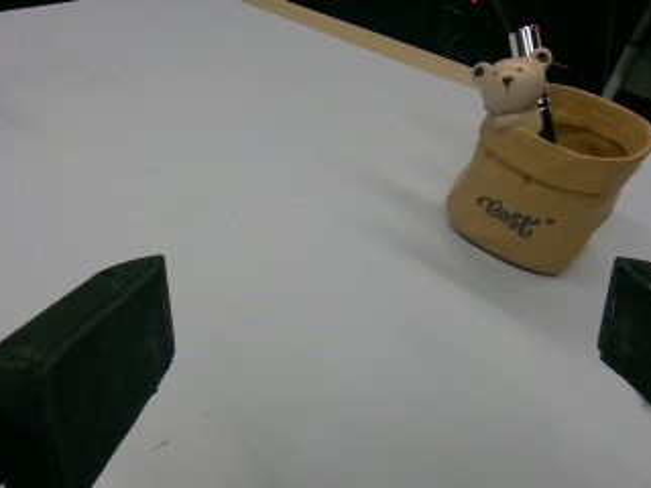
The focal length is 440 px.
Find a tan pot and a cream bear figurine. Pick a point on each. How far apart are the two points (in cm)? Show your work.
Tan pot: at (536, 192), depth ≈ 20.9 cm
Cream bear figurine: at (511, 80), depth ≈ 19.3 cm
Offset across the image ≈ 5.0 cm
Depth offset = 20.9 − 19.3 = 1.6 cm
Straight-line distance = √(offset across the image² + depth offset²) = √(5.0² + 1.6²) = 5.2 cm
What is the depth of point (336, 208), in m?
0.274
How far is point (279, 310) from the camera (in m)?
0.214
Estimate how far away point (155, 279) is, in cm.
7.9
